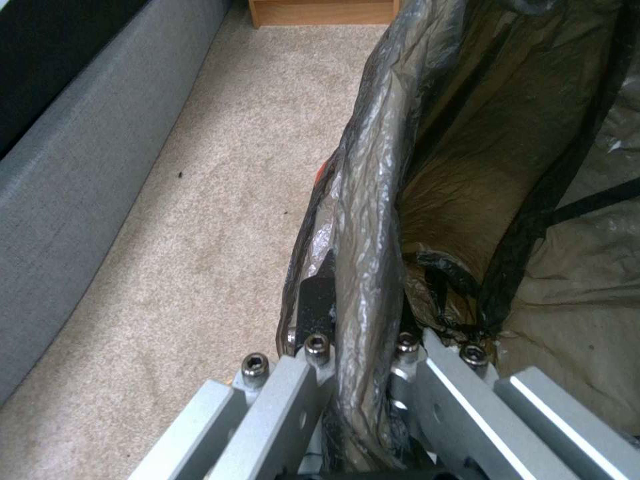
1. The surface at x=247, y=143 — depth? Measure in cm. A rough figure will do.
roughly 76 centimeters
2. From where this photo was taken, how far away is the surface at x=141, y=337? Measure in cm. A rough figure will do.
roughly 56 centimeters
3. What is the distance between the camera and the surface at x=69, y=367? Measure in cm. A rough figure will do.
roughly 55 centimeters
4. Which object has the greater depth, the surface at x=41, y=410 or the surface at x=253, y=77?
the surface at x=253, y=77
